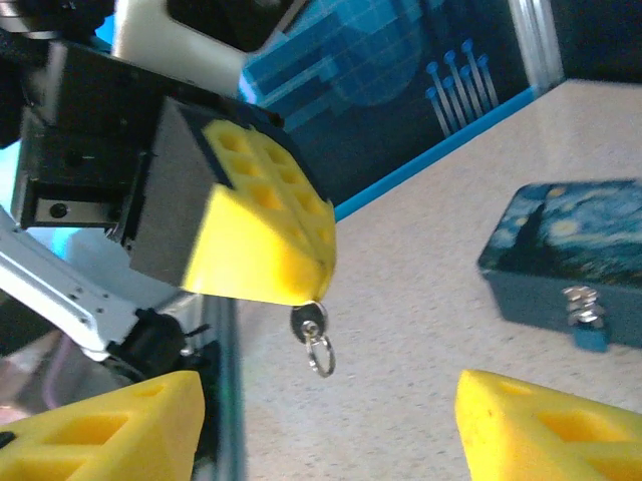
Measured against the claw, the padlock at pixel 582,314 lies right.
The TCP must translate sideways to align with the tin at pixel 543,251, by 19 centimeters to the right.
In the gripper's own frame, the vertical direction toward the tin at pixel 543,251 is down.
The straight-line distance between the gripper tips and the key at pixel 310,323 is 3 centimeters.
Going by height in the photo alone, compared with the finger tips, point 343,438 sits lower.
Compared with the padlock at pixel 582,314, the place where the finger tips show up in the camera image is lower.
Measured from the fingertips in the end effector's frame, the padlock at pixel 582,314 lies 21 centimeters to the right, 12 centimeters down and 19 centimeters forward.
